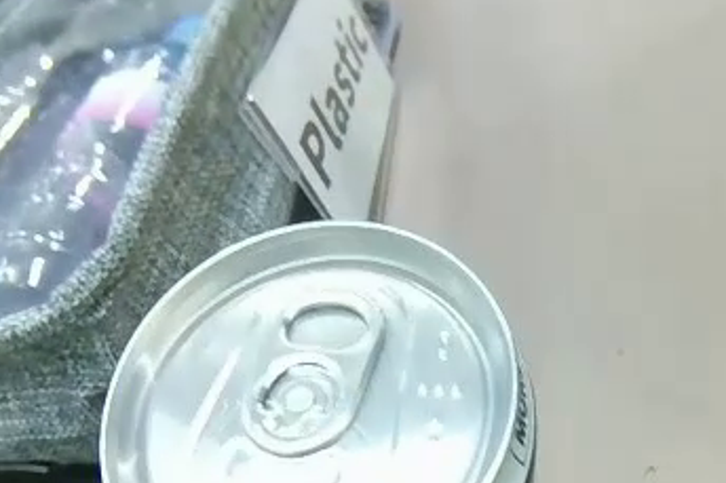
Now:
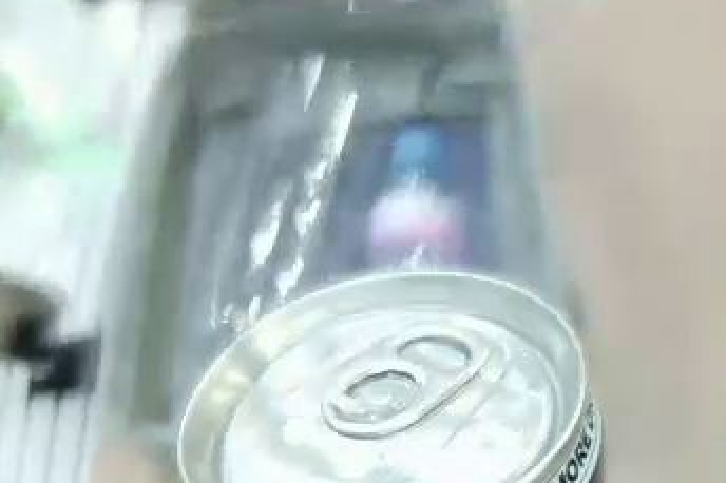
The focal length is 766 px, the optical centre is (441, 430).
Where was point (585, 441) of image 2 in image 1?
moved
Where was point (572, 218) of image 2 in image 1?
[406, 141]
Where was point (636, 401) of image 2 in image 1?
hidden
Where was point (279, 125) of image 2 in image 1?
[21, 13]
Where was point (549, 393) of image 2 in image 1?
moved
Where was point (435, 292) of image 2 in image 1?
moved
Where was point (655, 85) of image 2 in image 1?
out of view
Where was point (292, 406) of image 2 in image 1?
moved
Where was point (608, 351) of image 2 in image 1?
hidden
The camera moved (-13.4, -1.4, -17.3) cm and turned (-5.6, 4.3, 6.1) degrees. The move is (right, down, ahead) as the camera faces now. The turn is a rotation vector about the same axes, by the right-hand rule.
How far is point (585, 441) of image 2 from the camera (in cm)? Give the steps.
Same point in image 1: it moved, so can't triangulate
Depth by eye ≈ 10.6 cm
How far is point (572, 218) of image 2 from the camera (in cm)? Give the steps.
Same point in image 1: (406, 141)
Lens distortion: too large to triangulate
Depth by eye ≈ 46.4 cm
